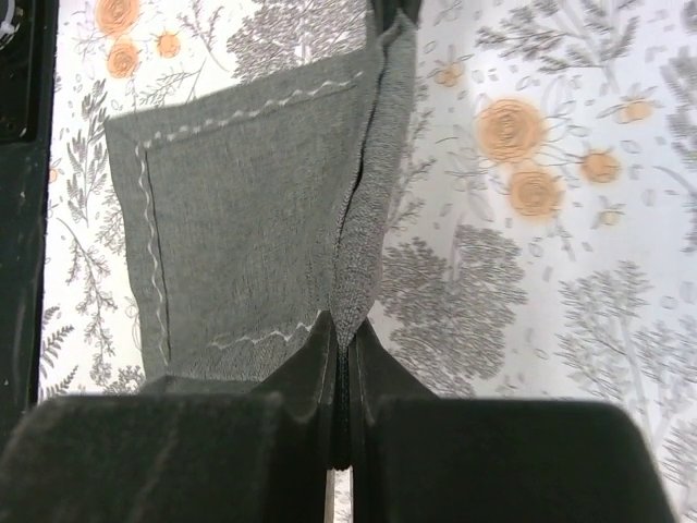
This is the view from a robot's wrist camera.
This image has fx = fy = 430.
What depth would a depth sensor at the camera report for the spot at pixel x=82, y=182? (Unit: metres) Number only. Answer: 0.32
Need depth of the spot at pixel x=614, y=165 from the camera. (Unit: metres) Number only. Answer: 0.24
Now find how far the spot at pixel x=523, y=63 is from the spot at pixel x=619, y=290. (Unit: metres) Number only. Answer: 0.15
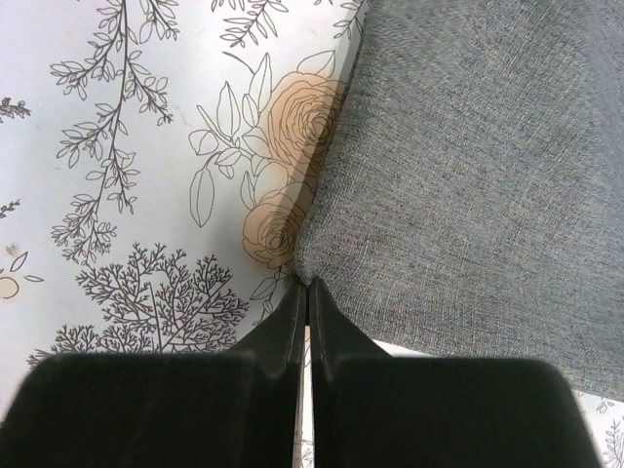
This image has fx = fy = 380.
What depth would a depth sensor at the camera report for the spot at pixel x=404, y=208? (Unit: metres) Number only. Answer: 0.15
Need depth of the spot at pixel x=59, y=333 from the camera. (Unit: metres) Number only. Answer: 0.13
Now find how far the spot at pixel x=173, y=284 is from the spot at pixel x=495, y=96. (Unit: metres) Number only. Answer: 0.15
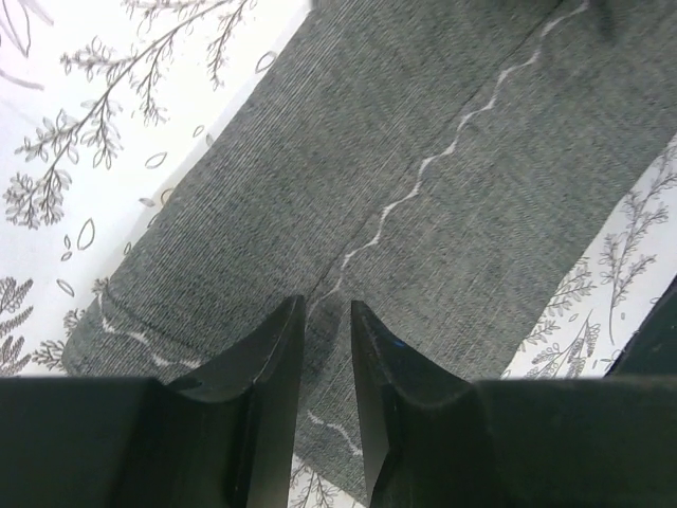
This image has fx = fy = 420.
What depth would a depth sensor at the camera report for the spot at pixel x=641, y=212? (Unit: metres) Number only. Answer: 0.21
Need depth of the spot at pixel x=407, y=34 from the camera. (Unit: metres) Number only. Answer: 0.14
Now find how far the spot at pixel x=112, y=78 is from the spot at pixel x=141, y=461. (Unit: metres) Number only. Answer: 0.14
